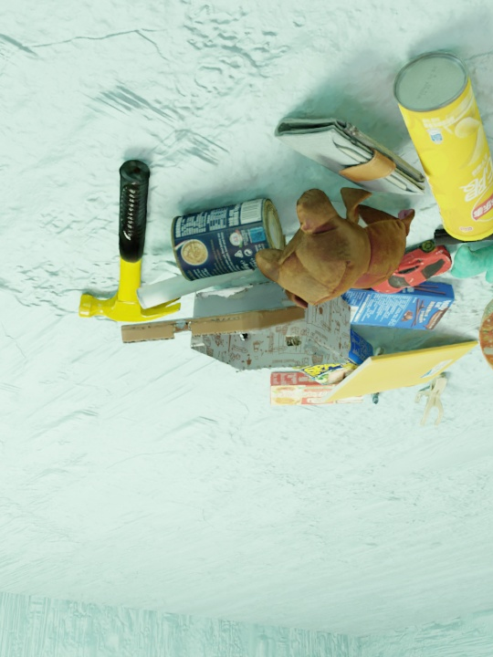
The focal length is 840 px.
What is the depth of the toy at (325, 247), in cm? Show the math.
Edges: (256, 254), (404, 253)
Actual span ≈ 16.0 cm
Apparent span = sqrt((404 - 256)^2 + (254 - 253)^2) = 148 px
Distance = focal length * actual span / apparent span = 840 * 16.0 / 148 = 90.8 cm
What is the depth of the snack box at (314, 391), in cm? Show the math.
Edges: (269, 397), (361, 398)
Actual span ≈ 14.8 cm
Apparent span = sqrt((361 - 269)^2 + (398 - 397)^2) = 92 px
Distance = focal length * actual span / apparent span = 840 * 14.8 / 92 = 135.1 cm
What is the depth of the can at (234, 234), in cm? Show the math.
Edges: (173, 252), (282, 228)
Actual span ≈ 12.4 cm
Apparent span = sqrt((282 - 173)^2 + (252 - 228)^2) = 112 px
Distance = focal length * actual span / apparent span = 840 * 12.4 / 112 = 93.0 cm
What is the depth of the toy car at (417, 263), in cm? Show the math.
Edges: (372, 288), (449, 252)
Actual span ≈ 10.6 cm
Apparent span = sqrt((449 - 372)^2 + (288 - 252)^2) = 85 px
Distance = focal length * actual span / apparent span = 840 * 10.6 / 85 = 104.8 cm
